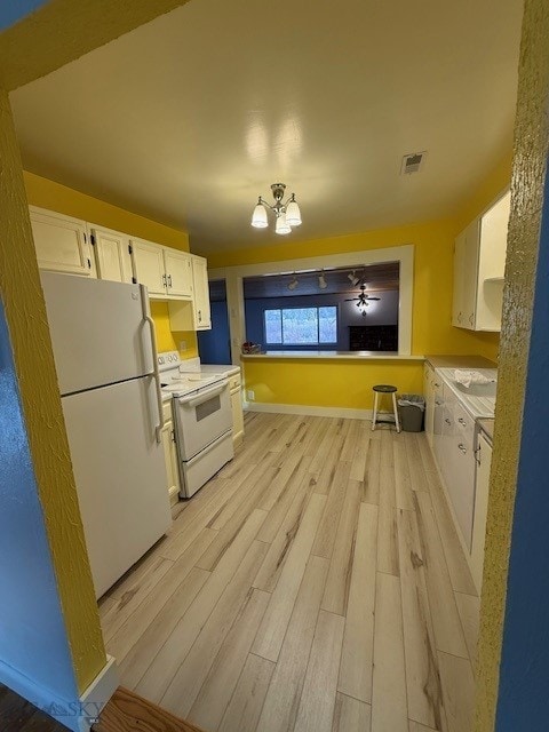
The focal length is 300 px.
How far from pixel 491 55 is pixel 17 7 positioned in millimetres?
1626

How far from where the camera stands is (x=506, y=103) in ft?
4.87

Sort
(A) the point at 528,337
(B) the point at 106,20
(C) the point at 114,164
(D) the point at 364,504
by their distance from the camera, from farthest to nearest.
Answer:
(D) the point at 364,504 → (C) the point at 114,164 → (B) the point at 106,20 → (A) the point at 528,337

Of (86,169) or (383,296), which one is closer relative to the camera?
(86,169)

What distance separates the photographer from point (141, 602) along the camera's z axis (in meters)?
1.54

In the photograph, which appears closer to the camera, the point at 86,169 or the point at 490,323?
the point at 86,169

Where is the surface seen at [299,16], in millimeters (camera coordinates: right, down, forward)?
(85, -1211, 1027)

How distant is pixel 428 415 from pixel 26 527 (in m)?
3.34

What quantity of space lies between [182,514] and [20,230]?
6.71 ft

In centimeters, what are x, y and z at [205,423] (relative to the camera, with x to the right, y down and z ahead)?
(-59, 50, 254)

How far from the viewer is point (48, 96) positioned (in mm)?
1298

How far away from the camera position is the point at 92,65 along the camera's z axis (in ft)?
3.81

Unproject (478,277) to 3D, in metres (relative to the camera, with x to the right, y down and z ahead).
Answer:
(1.57, -0.68, 2.28)

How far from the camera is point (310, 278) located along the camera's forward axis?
6820mm

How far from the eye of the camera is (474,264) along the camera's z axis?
2.40 meters

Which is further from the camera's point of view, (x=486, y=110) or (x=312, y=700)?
(x=486, y=110)

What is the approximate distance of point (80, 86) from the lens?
1.26 m

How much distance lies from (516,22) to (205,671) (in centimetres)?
274

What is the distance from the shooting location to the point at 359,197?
261 centimetres

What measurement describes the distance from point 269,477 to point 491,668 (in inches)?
86.2

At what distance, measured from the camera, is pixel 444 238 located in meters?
3.38

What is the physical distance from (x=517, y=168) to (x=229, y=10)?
3.70 feet

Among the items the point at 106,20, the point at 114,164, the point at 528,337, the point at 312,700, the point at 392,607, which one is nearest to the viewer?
the point at 528,337
